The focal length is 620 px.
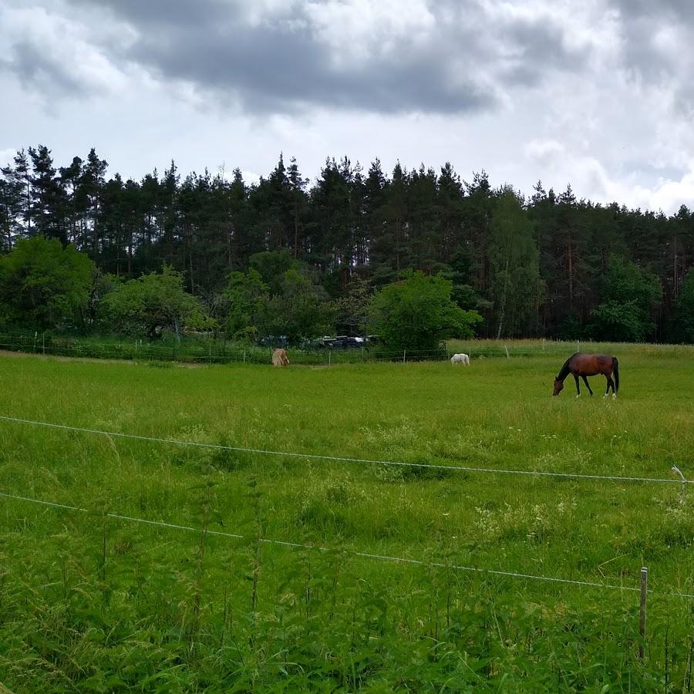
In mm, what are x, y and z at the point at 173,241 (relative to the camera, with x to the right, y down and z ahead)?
(-19560, -11893, 69750)

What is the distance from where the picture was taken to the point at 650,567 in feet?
20.0

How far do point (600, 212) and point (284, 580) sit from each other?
77896mm

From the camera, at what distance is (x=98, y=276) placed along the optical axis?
163ft

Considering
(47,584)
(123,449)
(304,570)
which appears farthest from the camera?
(123,449)

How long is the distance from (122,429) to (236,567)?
710 cm

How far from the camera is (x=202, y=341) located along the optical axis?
133ft

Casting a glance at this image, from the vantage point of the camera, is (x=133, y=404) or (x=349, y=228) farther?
(x=349, y=228)

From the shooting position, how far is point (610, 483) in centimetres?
906

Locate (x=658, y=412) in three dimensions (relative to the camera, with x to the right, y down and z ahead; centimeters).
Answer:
(693, 146, 1371)

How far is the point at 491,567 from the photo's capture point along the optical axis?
602 centimetres

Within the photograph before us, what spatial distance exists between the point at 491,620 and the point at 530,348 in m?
40.5

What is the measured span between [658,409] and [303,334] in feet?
93.6

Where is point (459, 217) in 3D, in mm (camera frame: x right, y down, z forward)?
(12101, -13918, 66125)

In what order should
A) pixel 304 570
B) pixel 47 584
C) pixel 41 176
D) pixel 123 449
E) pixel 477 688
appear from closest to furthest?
pixel 477 688 → pixel 47 584 → pixel 304 570 → pixel 123 449 → pixel 41 176

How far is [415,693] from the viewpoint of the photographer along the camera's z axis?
3.10m

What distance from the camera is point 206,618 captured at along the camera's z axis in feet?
13.1

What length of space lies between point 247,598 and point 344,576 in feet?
3.16

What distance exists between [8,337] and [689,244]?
2844 inches

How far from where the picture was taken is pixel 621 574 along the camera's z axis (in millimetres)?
5938

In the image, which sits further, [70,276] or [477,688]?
[70,276]

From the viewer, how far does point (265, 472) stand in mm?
9344

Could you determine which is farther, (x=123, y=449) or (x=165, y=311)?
(x=165, y=311)
